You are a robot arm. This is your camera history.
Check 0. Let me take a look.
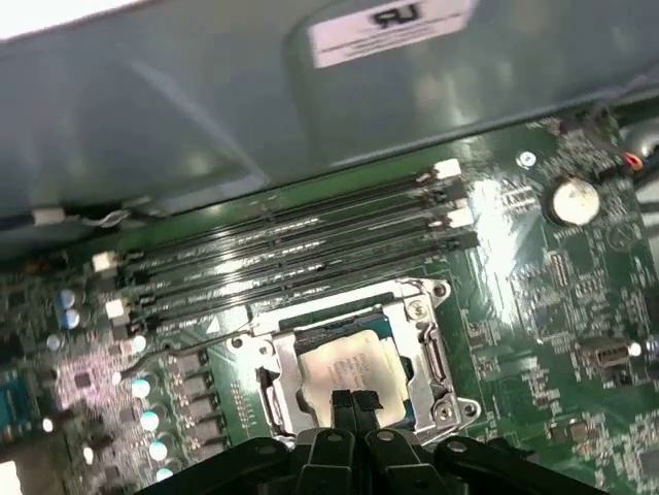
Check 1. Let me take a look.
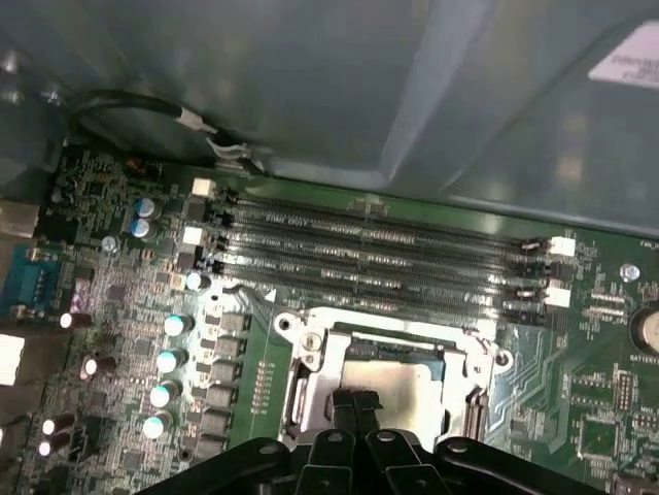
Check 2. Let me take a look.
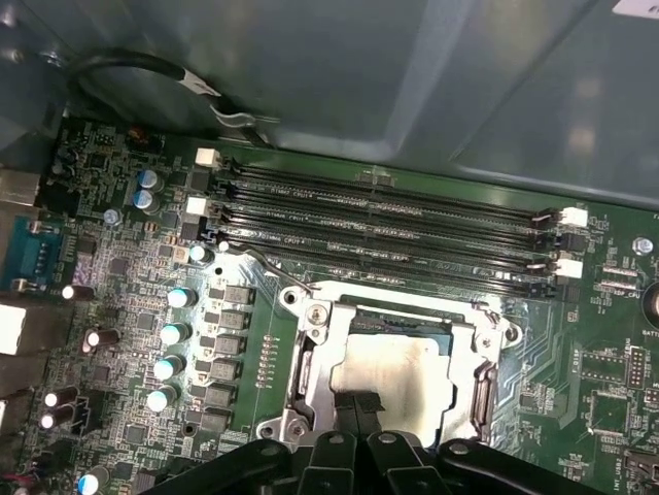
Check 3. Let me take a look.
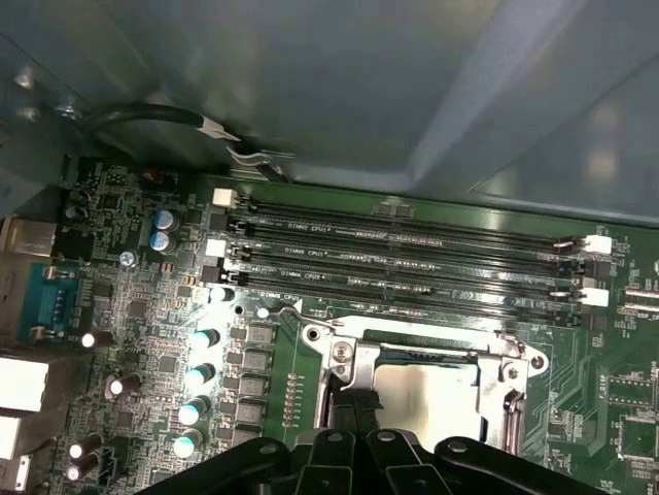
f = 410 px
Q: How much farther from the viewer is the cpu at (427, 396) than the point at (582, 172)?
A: 3.1 cm
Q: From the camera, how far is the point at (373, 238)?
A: 17.4 cm
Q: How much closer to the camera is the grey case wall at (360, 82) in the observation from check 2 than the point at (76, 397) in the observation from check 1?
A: 4.8 cm
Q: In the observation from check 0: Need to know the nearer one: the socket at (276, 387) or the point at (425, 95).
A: the point at (425, 95)
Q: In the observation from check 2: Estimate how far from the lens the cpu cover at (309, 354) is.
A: 16.4 cm
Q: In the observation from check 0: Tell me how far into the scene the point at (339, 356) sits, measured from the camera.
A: 17.7 cm
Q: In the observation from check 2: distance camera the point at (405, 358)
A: 16.4 cm
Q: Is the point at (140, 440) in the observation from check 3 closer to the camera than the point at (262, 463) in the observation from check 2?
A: nope
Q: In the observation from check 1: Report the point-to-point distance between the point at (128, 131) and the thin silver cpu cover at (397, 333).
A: 13.3 cm
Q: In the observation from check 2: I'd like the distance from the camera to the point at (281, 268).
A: 17.5 cm
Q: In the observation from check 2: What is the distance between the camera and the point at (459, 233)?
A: 17.5 cm
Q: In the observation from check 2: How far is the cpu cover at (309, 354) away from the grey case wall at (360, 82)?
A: 10.3 cm
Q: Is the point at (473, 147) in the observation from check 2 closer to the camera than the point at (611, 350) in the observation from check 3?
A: yep
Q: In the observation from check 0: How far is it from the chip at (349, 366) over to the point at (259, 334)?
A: 4.3 cm
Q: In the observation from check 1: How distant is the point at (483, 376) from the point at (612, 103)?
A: 11.6 cm
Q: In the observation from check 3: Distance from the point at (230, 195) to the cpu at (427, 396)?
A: 11.1 cm
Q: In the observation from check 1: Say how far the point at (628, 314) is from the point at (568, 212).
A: 5.4 cm
